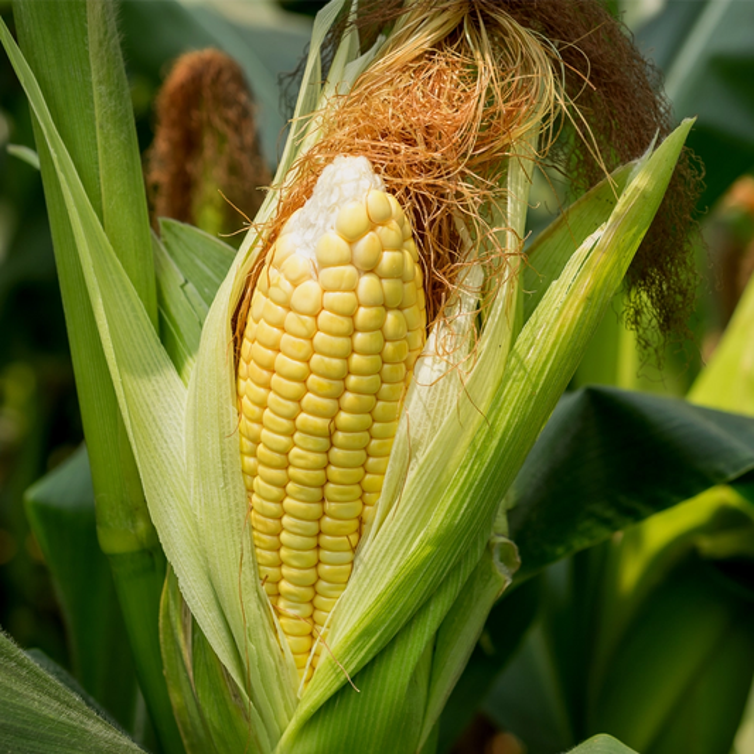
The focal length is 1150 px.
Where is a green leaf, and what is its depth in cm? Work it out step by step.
Position in the image: (490, 450)
Edge pixels: (290, 743), (689, 123)
Size in pixels = sqrt((689 - 290)^2 + (743 - 123)^2) = 737 px
True size: about 20.3 cm
Distance from the camera = focal length * true size / size in pixels = 1150 * 20.3 / 737 = 31.7 cm
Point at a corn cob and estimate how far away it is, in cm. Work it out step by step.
Position in the image: (327, 386)
Edge pixels: (302, 675), (357, 157)
Size in pixels = sqrt((357 - 302)^2 + (675 - 157)^2) = 521 px
True size: about 14.3 cm
Distance from the camera = focal length * true size / size in pixels = 1150 * 14.3 / 521 = 31.6 cm
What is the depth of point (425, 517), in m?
0.321
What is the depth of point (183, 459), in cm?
33.5
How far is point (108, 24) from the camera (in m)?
0.334
